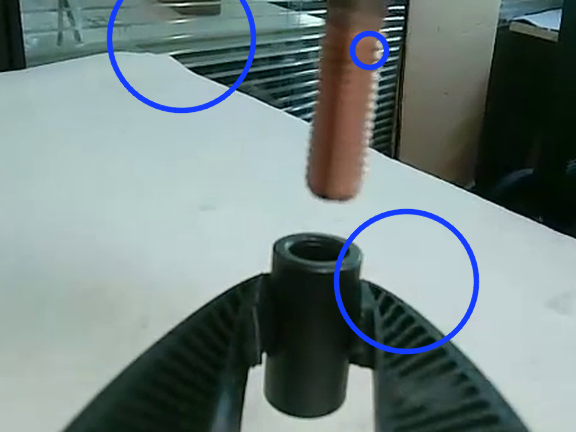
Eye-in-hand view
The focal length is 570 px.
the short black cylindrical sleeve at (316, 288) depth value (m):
0.13
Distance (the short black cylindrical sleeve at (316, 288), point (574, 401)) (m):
0.23
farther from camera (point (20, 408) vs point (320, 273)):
point (20, 408)
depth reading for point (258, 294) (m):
0.13
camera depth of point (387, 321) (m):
0.12
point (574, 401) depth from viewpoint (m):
0.29
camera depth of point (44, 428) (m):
0.25
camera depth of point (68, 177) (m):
0.44
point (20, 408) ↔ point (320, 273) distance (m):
0.20
